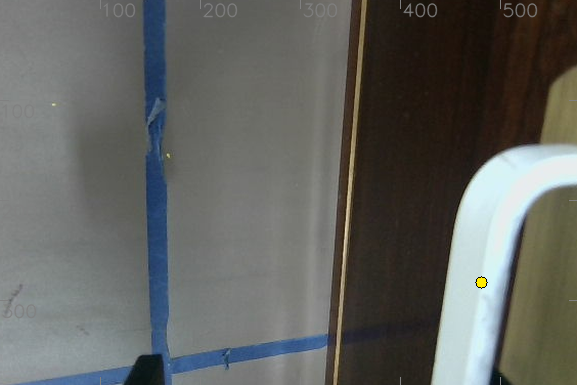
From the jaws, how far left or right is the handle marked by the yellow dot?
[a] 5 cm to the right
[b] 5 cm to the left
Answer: a
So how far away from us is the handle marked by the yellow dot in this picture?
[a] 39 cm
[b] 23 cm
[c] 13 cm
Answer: c
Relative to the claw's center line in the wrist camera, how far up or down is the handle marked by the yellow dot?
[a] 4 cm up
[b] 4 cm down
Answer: a
